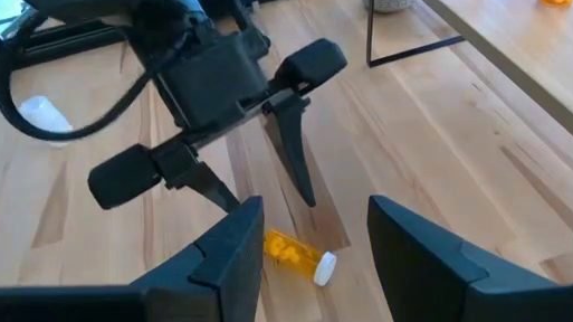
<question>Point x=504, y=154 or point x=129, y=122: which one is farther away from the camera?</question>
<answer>Point x=129, y=122</answer>
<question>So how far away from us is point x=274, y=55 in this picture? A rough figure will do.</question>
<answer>0.51 m</answer>
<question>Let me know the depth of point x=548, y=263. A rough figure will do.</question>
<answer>0.29 m</answer>
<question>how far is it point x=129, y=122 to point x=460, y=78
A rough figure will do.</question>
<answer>0.42 m</answer>
